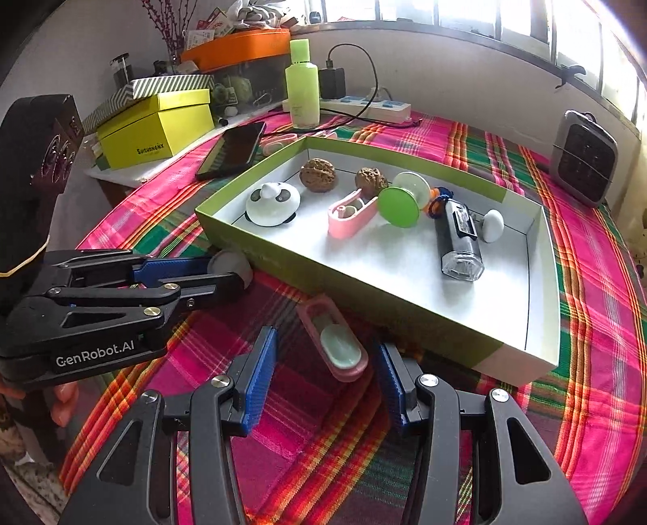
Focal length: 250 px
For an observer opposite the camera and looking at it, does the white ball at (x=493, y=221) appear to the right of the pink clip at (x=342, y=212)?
no
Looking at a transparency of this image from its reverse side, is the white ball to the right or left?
left
